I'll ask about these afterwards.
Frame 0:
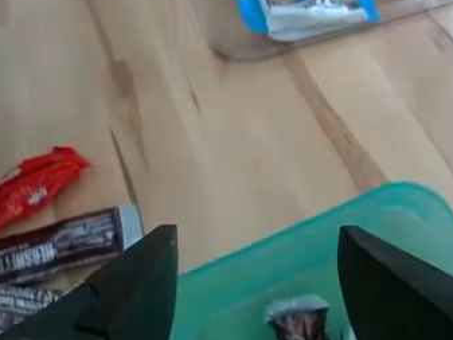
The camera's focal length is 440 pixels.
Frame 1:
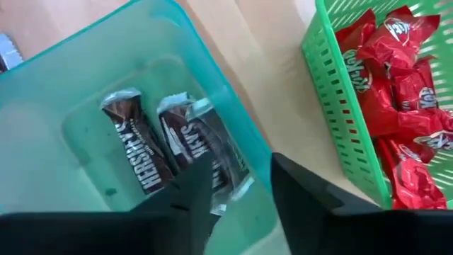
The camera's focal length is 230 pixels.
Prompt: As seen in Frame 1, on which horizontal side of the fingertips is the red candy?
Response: right

